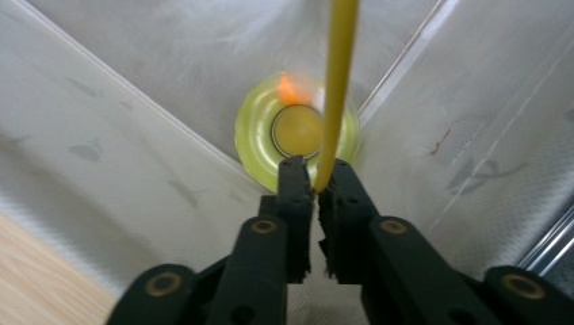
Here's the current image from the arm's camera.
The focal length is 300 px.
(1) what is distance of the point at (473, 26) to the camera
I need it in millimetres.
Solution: ~167 mm
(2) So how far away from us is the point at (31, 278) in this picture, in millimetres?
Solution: ~278 mm
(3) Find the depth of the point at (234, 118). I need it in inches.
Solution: ~9.8 in
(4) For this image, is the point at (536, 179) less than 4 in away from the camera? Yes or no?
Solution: yes
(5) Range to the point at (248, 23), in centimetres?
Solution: ~24.2 cm
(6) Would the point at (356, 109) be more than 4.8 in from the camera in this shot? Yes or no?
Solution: yes
